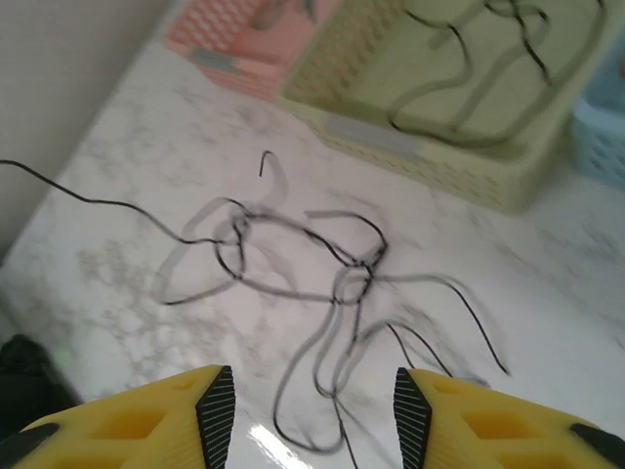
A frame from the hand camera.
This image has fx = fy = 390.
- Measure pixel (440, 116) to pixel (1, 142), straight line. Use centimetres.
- 63.8 cm.
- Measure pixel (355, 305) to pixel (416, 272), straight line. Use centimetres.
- 5.5 cm.
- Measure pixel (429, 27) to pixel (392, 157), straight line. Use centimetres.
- 17.0 cm.
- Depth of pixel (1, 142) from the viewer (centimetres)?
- 58.3 cm.
